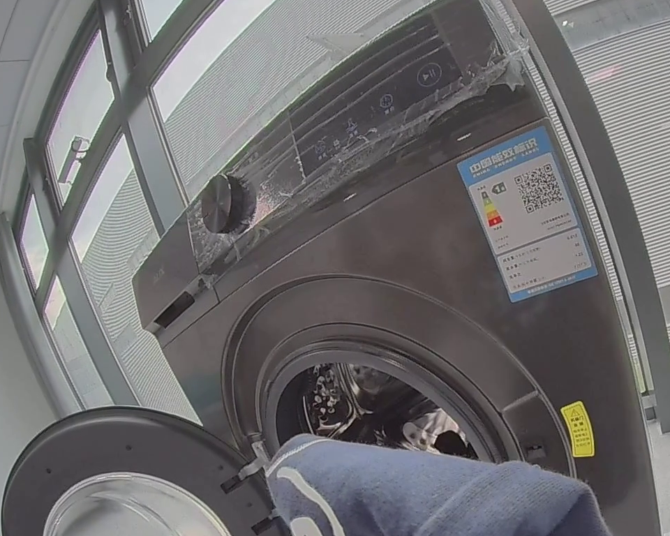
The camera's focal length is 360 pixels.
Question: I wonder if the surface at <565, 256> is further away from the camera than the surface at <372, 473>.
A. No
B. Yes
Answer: B.

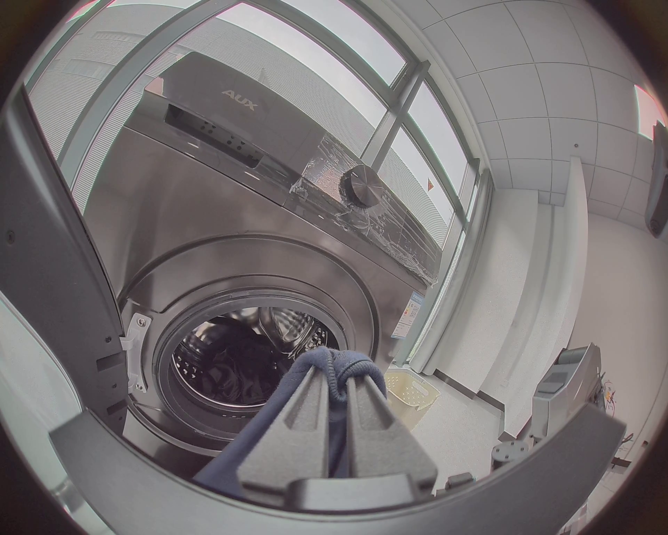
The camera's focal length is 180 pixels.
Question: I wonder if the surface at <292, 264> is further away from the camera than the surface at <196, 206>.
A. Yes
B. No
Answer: A.

